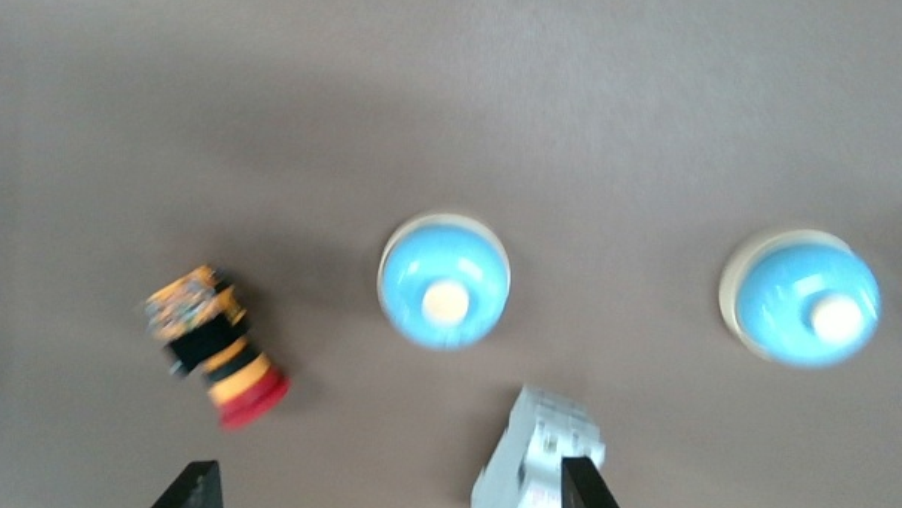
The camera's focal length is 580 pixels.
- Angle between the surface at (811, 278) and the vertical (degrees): 52°
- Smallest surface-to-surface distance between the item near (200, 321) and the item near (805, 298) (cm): 22 cm
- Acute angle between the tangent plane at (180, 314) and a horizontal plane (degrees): 10°
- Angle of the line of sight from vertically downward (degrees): 15°
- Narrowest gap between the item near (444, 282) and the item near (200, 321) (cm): 6 cm
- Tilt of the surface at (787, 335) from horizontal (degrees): 33°
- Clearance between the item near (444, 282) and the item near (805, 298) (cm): 11 cm
